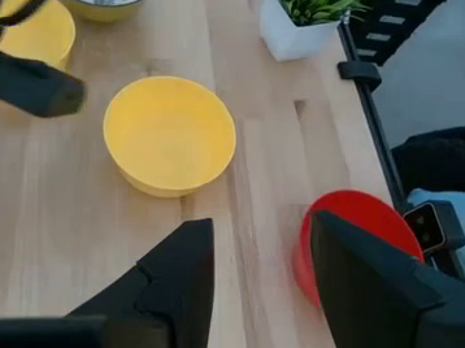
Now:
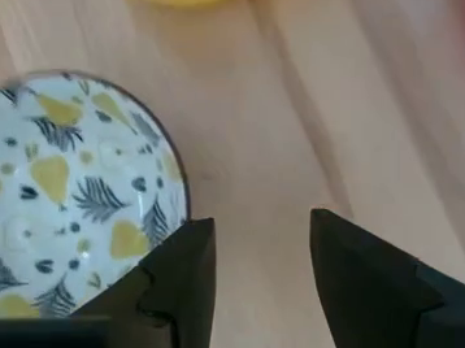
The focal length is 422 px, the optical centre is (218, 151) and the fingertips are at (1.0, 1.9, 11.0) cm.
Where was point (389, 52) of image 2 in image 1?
[244, 263]
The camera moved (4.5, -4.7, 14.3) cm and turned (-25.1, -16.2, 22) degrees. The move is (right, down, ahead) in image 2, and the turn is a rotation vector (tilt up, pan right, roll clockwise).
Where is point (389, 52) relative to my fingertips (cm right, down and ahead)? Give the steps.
In image 1: (244, 263)
Lens distortion: small
Corrected for the turn = (244, 263) rotated by (25.1, 16.2, -22) degrees = (374, 36)
Shift in y = 36 - 52 = -16 px
Pixels from centre = 36 - 151 = -115 px
Depth = (focal length * move down - pixels from centre * move ahead) / shift = (422 * (-4.7) - (-115) * 14.3) / (-16) = (-1983.4 - (-1644.5)) / (-16) = -338.9 / (-16) = 21.2 cm
Right of the camera = (x - centre x) * depth / focal length = (389 - 218) * 21.2 / 422 = 8.6 cm
Down from the camera = (y - centre y) * depth / focal length = (52 - 151) * 21.2 / 422 = -5.0 cm
From the fingertips = (right, down, depth) - fingertips = (8.6, -5.0, 21.2) - (1.0, 1.9, 11.0) = (7.6, -6.9, 10.2) cm
Between the fingers? no
